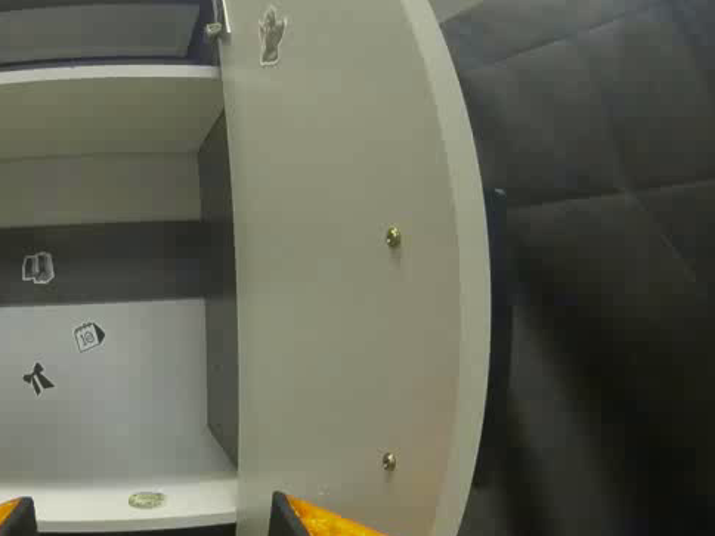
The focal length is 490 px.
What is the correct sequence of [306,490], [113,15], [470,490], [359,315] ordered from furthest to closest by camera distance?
[470,490]
[113,15]
[306,490]
[359,315]

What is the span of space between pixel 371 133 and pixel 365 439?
13.8 cm

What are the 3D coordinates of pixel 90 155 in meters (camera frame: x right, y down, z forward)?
(-0.360, -0.191, 0.568)

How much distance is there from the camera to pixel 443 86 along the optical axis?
0.485 feet

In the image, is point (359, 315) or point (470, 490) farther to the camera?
point (470, 490)

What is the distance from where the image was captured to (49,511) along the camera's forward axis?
0.28m

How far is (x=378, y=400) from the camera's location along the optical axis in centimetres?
18.0

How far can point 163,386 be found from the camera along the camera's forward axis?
1.934 feet

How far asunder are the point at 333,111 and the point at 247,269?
167 millimetres

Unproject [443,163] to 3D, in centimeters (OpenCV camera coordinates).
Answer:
(3.0, -3.7, 14.7)

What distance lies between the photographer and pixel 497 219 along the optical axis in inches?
39.92

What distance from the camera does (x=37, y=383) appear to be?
19.70 inches

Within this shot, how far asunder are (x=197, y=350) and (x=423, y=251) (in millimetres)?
538

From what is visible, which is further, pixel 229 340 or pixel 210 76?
pixel 229 340

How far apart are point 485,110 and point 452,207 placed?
100.8cm

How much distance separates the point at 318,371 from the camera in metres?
0.23

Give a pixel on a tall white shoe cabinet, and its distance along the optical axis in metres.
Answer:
(34, 207), 0.523 metres

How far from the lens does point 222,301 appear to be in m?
0.53
